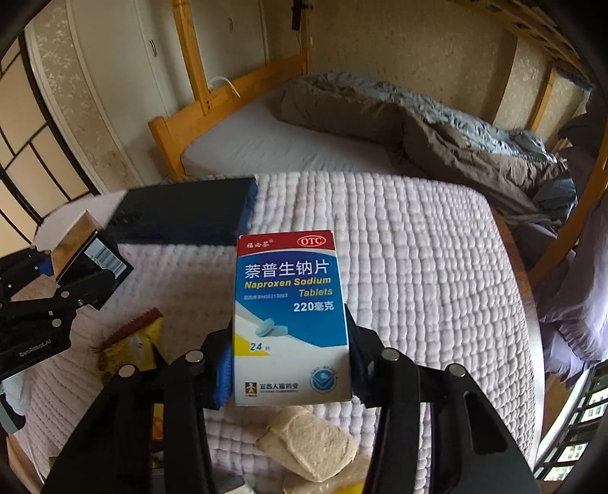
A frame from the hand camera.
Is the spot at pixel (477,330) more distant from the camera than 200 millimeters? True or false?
false
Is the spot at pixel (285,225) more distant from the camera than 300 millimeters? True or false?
false
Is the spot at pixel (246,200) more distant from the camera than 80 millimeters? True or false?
true
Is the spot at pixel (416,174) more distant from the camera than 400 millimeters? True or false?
true
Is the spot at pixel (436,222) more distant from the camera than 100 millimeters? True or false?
true
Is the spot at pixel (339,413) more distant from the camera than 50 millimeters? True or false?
true
